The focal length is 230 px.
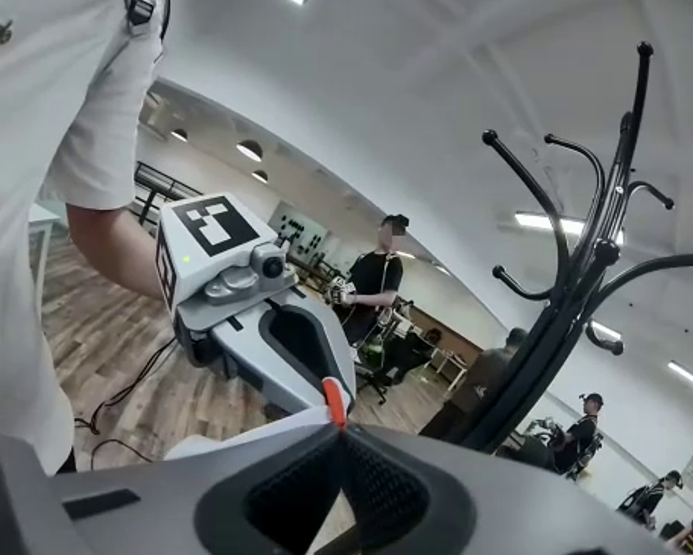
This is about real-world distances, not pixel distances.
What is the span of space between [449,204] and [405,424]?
10.747 ft

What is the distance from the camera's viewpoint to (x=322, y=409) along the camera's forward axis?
0.400 ft

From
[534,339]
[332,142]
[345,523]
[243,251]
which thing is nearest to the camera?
[243,251]

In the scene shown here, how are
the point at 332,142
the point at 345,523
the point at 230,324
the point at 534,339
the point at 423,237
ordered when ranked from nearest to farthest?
the point at 230,324
the point at 534,339
the point at 345,523
the point at 332,142
the point at 423,237

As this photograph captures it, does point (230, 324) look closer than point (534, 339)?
Yes

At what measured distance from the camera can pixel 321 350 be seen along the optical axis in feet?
0.557

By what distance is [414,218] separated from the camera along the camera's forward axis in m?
3.339

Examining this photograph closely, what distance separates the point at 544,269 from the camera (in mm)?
3797

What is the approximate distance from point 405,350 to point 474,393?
3.449 feet

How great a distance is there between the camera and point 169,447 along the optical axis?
80.7cm

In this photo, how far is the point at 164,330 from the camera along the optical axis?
5.421 ft

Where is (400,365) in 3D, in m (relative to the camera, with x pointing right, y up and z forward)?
(0.644, -1.027, 2.537)

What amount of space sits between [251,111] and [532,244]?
4.709 metres

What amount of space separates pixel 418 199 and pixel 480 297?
7.562ft

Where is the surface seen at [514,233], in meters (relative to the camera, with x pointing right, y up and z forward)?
(2.995, 0.875, 3.650)

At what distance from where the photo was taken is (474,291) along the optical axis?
4028mm

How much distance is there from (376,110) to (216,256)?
335.8cm

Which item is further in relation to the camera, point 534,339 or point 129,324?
point 129,324

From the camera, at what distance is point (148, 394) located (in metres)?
1.007

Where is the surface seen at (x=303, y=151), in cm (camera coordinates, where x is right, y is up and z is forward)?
(-51.4, 154.7, 267.0)

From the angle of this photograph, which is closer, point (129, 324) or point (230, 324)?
point (230, 324)

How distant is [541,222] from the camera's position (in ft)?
6.691

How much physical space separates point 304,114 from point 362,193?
122.7 cm
